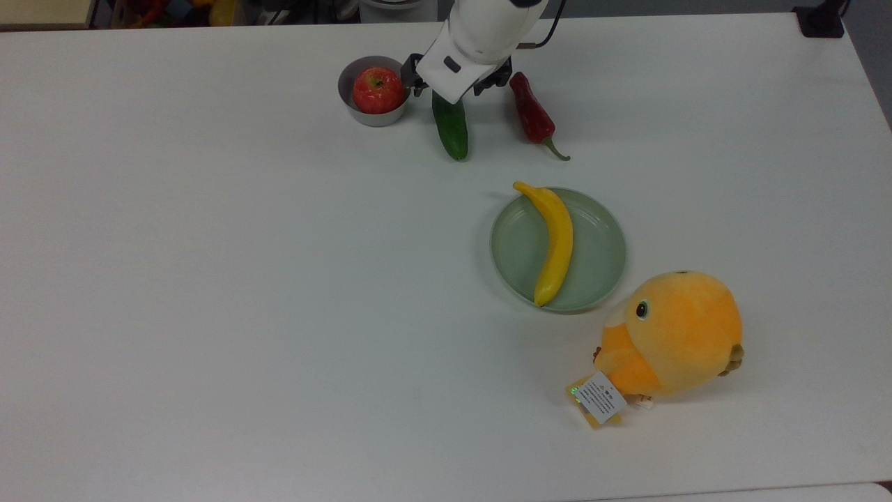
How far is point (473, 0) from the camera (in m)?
0.64
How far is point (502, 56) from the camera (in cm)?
72.0
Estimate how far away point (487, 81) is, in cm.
89.4
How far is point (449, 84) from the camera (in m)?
0.73
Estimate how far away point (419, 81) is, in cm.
88.0
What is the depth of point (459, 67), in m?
0.73
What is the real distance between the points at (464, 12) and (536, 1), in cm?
8.6
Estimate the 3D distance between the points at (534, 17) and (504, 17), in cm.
3.6
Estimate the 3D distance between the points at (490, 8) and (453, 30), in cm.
9.8
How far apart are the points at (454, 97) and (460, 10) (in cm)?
10.2
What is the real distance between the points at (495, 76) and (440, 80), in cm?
19.3
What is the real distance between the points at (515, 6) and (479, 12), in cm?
4.2
